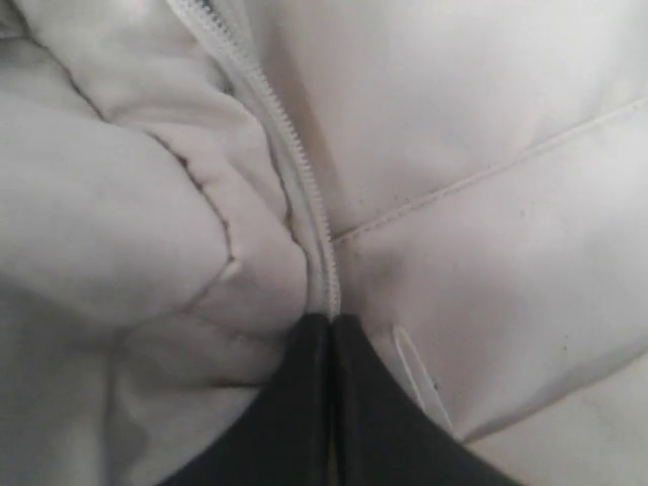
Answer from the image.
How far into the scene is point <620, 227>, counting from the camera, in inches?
Around 5.4 in.
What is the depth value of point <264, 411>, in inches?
Around 3.0 in.
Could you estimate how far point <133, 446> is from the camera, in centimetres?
Around 10.6 cm.
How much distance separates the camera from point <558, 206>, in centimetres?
Around 13.6 cm.
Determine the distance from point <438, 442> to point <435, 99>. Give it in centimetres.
Around 9.0 cm.
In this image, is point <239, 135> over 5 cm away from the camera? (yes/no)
Yes.
